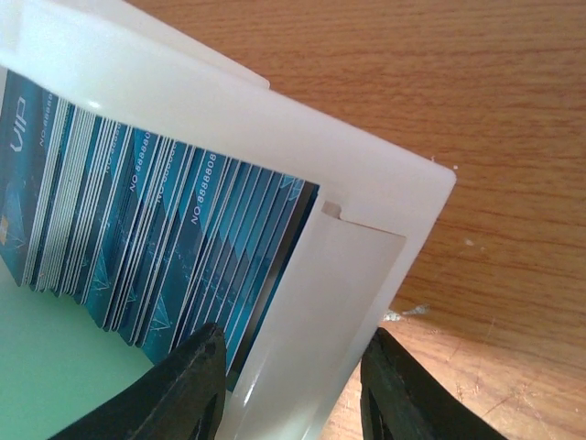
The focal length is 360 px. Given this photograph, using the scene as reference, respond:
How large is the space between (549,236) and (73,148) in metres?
0.150

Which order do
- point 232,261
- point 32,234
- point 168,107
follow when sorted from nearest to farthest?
point 168,107 < point 232,261 < point 32,234

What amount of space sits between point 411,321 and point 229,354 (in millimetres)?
57

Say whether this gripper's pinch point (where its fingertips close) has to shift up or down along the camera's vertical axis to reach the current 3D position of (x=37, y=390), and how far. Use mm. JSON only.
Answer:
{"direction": "down", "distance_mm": 27}

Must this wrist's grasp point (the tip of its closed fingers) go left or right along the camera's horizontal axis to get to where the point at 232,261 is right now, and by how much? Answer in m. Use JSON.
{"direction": "left", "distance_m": 0.020}

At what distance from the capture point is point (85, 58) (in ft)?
0.191

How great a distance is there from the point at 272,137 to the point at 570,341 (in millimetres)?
93

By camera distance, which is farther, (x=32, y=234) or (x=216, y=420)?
(x=32, y=234)

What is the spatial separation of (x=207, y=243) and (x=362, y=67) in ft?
0.229

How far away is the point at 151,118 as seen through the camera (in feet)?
0.204

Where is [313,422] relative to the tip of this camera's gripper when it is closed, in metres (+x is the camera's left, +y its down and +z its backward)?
(-0.004, 0.023, -0.002)

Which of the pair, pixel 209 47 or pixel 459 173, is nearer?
pixel 459 173

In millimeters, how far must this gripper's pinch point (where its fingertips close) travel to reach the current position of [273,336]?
12

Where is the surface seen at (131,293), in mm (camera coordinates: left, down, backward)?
(57, 27, -127)

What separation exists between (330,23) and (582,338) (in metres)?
0.110

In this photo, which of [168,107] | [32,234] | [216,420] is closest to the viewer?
[168,107]

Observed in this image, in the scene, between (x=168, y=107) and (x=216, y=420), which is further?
(x=216, y=420)

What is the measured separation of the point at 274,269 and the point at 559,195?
0.252 feet

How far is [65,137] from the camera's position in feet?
0.408

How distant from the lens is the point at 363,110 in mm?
105

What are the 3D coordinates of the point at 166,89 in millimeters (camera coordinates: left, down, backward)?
(22, -22, -61)

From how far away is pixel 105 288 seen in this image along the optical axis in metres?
0.131

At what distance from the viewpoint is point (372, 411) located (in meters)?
0.082

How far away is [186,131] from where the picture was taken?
0.208ft

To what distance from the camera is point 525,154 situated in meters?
0.091

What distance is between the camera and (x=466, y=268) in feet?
0.327

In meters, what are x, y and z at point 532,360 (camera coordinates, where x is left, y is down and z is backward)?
(-0.065, 0.039, -0.096)
